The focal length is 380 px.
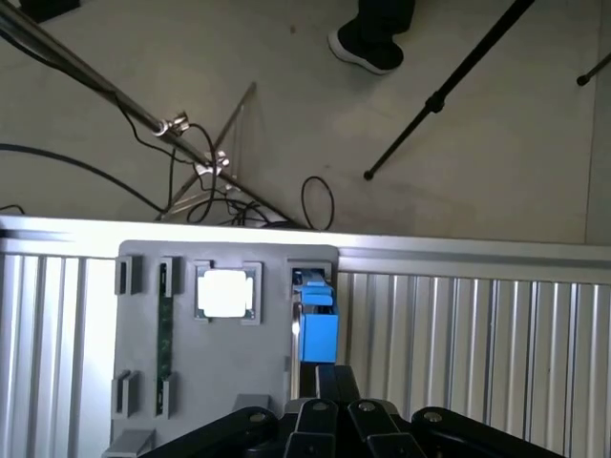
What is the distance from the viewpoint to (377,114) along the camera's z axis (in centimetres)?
121.7

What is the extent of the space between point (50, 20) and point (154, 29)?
33.8 cm

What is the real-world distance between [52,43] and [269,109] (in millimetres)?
921

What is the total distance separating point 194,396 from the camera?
13.92 inches

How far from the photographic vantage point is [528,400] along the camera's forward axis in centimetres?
36.4

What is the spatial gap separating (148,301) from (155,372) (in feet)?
0.21

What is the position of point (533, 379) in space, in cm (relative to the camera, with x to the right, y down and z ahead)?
(22.4, 14.3, 36.4)

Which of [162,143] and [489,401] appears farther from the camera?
[162,143]

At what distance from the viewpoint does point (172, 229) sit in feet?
1.18

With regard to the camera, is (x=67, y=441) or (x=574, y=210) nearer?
(x=67, y=441)

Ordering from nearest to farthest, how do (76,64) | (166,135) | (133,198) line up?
(76,64), (166,135), (133,198)

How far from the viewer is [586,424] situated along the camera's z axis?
1.193 ft

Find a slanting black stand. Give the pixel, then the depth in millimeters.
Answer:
[448, 91], 723 millimeters

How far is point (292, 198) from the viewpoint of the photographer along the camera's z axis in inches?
46.95

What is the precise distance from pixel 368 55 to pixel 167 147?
704 millimetres

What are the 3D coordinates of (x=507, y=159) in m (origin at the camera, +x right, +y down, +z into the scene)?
(0.662, -0.241, 1.219)

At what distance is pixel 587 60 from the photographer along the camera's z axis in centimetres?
124.6

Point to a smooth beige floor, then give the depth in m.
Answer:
(278,67), 1.214 m

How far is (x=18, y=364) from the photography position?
0.36 m

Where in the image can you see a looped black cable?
(317, 177)
